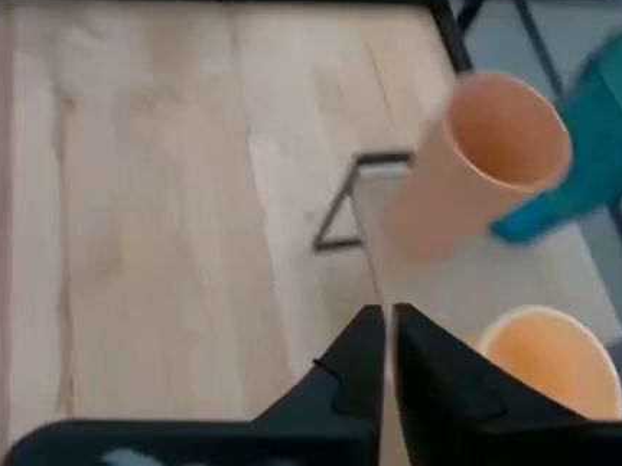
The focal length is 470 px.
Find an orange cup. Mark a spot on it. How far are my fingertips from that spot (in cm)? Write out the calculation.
Where the fingertips would meet: pixel (385, 322), depth: about 10.9 cm
Orange cup: pixel (537, 342), depth: about 26.3 cm
Ahead = object depth - fingertip depth = 26.3 - 10.9 = 15.4 cm
Right of the fingertips: about 10.1 cm
Down from the fingertips: about 3.8 cm
Total distance = sqrt(ahead^2 + right^2 + down^2) = sqrt(15.4^2 + 10.1^2 + 3.8^2) = 18.8 cm
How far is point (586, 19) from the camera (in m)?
2.22
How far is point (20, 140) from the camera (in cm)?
46.8
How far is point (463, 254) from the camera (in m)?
0.37
